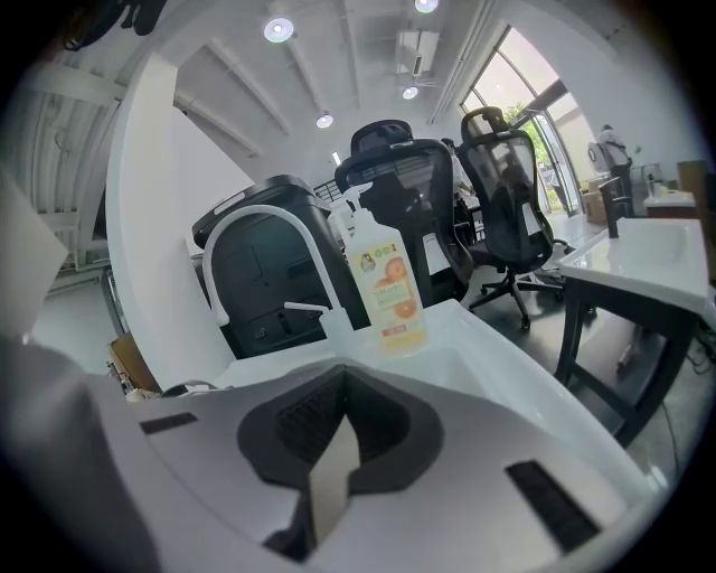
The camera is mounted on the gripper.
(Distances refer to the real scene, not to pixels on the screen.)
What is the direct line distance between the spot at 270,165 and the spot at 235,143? 129.9 cm
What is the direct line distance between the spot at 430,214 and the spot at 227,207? 74.2 cm
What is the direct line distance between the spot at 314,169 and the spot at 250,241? 563.2 cm
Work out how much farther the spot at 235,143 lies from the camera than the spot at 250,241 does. 305.1 cm
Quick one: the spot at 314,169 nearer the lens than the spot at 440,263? no
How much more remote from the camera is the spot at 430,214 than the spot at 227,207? 16.8 cm
